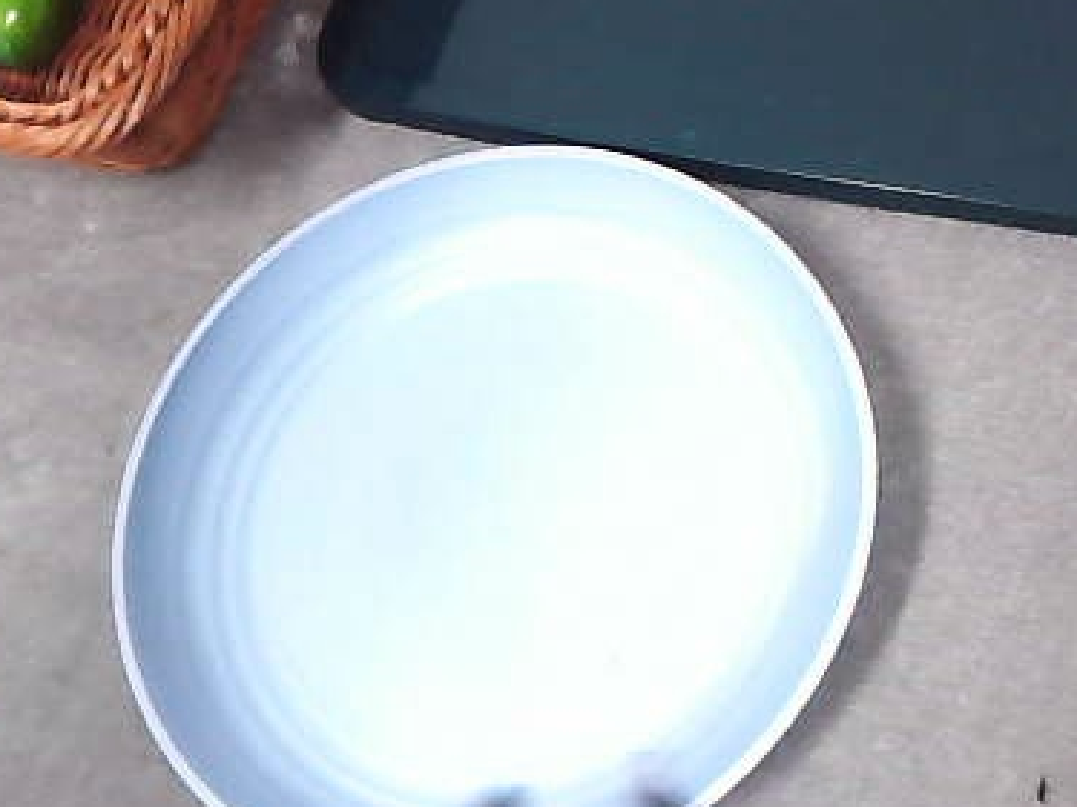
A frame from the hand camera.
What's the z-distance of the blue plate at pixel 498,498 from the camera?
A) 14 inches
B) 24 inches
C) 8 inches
A
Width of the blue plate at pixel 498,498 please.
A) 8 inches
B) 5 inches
A
